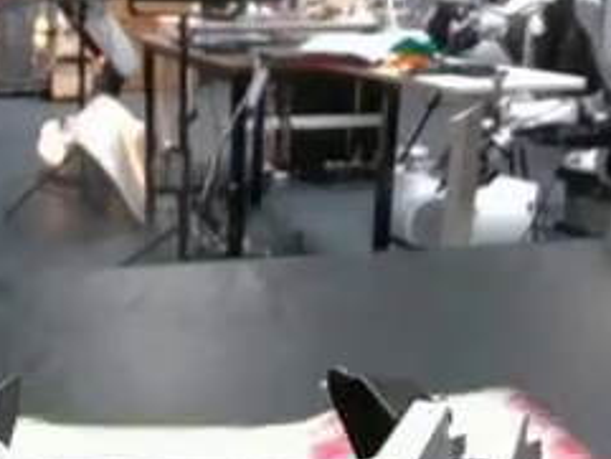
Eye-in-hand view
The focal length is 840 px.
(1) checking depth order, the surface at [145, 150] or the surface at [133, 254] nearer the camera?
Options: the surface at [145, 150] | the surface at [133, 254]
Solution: the surface at [133, 254]
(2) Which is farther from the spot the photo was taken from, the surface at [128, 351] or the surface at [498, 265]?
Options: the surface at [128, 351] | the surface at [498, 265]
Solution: the surface at [498, 265]
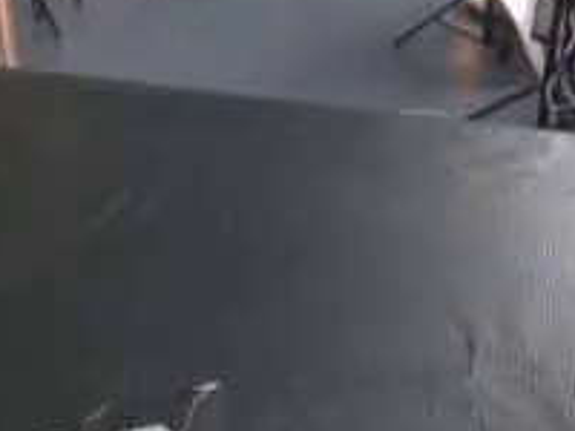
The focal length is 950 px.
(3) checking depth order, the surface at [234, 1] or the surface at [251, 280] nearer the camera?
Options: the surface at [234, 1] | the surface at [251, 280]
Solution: the surface at [251, 280]
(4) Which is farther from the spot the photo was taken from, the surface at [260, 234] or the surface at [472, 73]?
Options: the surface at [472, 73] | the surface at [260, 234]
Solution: the surface at [472, 73]
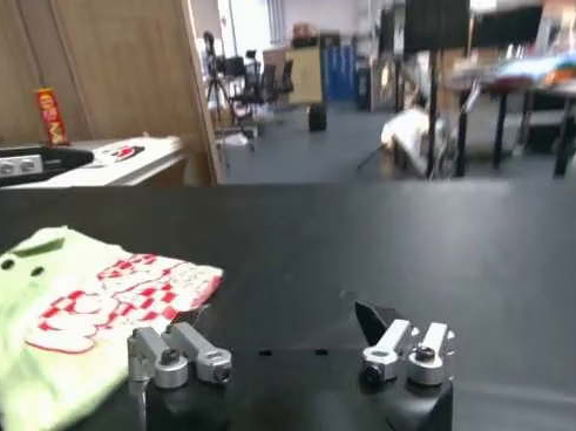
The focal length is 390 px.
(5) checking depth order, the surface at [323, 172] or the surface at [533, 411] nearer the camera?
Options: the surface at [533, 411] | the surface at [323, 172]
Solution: the surface at [533, 411]
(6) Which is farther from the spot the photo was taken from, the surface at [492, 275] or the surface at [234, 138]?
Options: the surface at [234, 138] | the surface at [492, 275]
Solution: the surface at [234, 138]
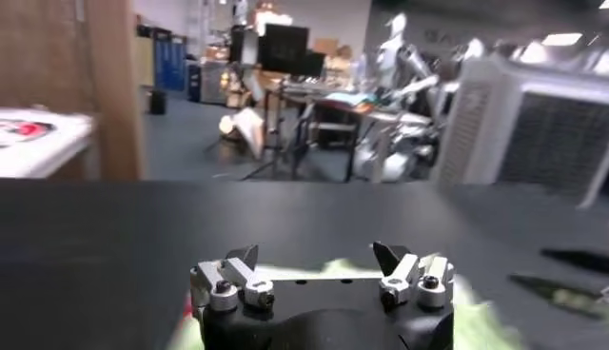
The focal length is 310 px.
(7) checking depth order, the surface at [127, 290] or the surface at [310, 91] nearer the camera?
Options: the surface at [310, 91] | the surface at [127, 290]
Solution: the surface at [127, 290]
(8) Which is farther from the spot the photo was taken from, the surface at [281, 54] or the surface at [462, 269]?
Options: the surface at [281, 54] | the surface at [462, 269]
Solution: the surface at [281, 54]
